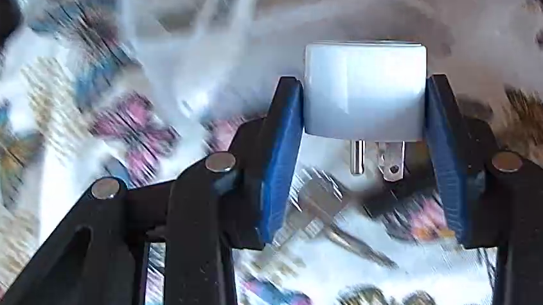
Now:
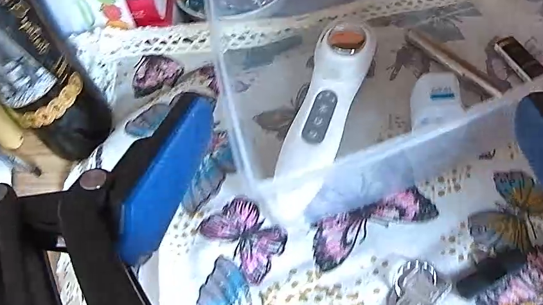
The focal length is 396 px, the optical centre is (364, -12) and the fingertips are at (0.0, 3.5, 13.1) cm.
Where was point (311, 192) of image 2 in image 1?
[207, 90]
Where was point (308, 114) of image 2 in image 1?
[210, 10]
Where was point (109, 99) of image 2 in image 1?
[21, 2]
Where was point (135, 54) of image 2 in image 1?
out of view
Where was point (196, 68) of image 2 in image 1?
out of view
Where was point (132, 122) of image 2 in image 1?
[37, 20]
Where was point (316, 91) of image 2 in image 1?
out of view
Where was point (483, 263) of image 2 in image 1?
[391, 181]
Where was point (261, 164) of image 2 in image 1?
[159, 60]
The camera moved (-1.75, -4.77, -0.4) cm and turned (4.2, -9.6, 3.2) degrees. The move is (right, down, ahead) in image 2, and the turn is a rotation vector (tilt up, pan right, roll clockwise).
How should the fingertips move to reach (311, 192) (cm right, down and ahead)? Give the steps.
Match in image 1: (207, 90)
Lens distortion: too large to triangulate
Estimated depth: about 17.3 cm
Right of the camera: about -2.6 cm
Down from the camera: about 9.9 cm
From the fingertips = (right, down, depth) - fingertips = (-2.6, 9.9, 17.3) - (0.0, 3.5, 13.1) = (-2.6, 6.4, 4.2) cm
Would closing now pinch that exact spot? no
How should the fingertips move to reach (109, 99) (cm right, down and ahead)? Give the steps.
Match in image 1: (21, 2)
Lens distortion: too large to triangulate
Estimated depth: about 26.2 cm
Right of the camera: about -20.6 cm
Down from the camera: about 9.0 cm
From the fingertips = (right, down, depth) - fingertips = (-20.6, 9.0, 26.2) - (0.0, 3.5, 13.1) = (-20.6, 5.5, 13.1) cm
Would closing now pinch that exact spot? no
